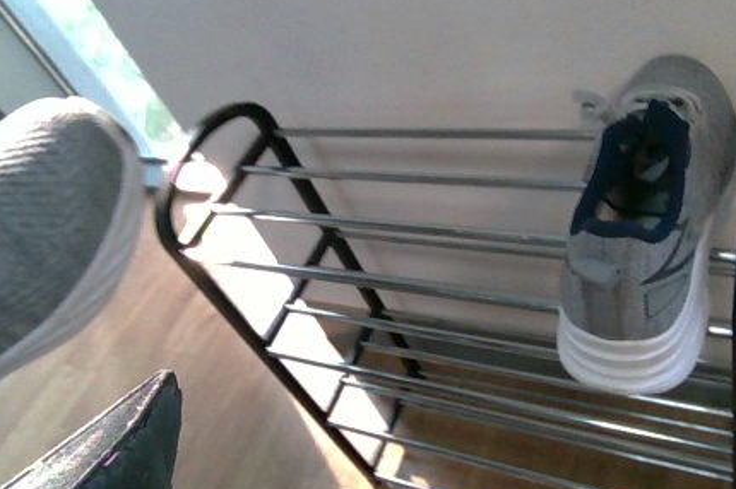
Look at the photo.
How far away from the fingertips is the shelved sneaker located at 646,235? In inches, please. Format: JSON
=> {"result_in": 10.3}
